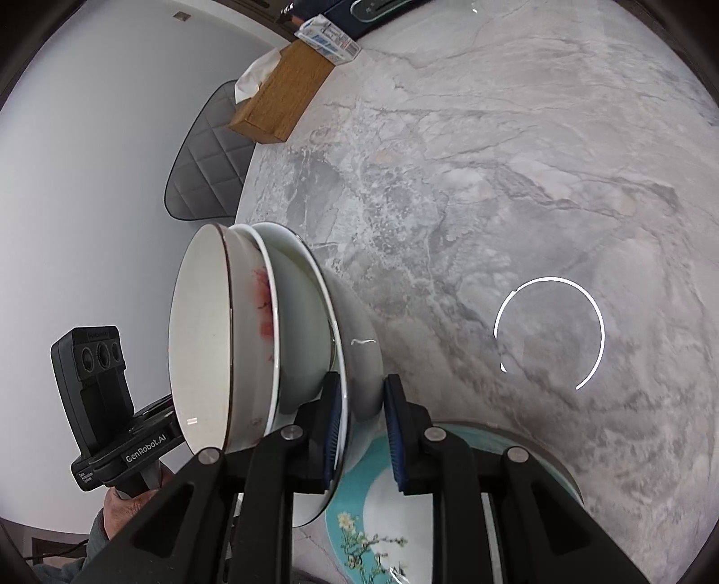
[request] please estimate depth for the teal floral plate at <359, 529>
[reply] Roughly 188 millimetres
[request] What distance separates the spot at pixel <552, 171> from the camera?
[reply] Roughly 153 millimetres
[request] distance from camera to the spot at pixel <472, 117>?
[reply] Roughly 199 millimetres
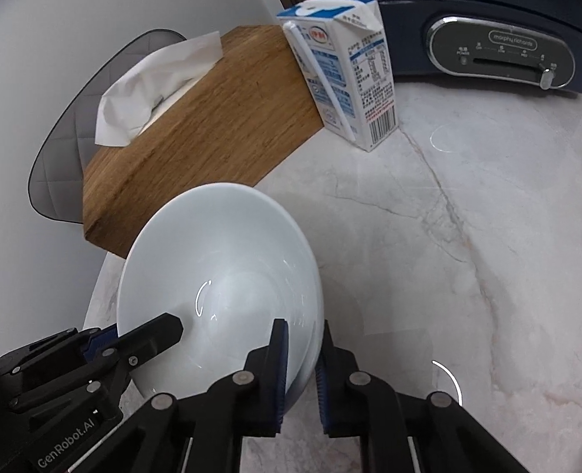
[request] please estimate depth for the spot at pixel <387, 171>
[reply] Roughly 186 millimetres
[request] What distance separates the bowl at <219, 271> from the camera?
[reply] Roughly 160 millimetres
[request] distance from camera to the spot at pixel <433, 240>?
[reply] Roughly 153 millimetres
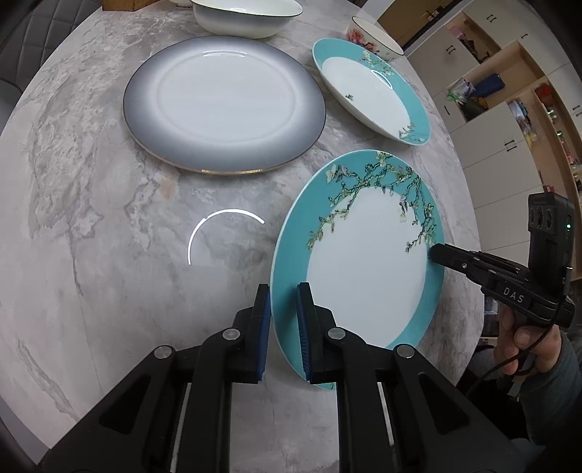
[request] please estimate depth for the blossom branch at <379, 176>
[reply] Roughly 161 millimetres
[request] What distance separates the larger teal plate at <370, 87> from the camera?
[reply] Roughly 274 millimetres
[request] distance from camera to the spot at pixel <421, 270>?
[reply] Roughly 183 millimetres
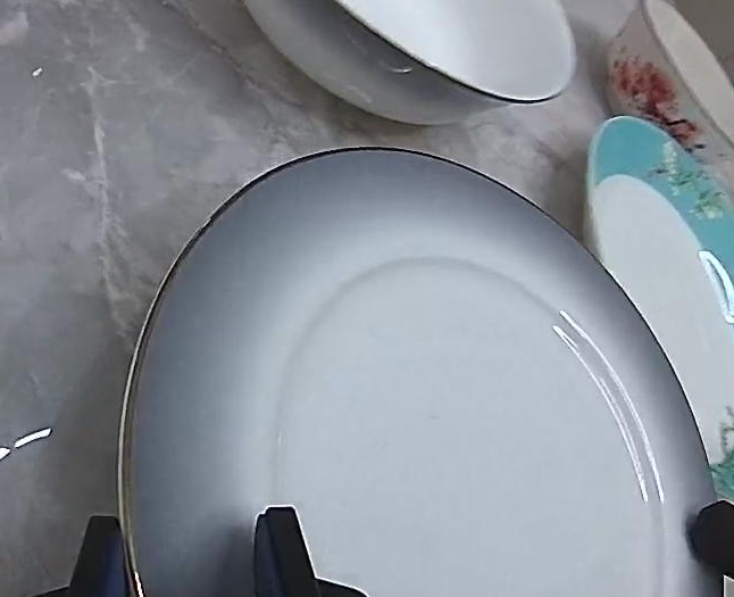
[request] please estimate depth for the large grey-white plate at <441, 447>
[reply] Roughly 176 millimetres
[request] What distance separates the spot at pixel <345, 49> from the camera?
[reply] Roughly 224 millimetres
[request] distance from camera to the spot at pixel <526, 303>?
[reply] Roughly 218 millimetres
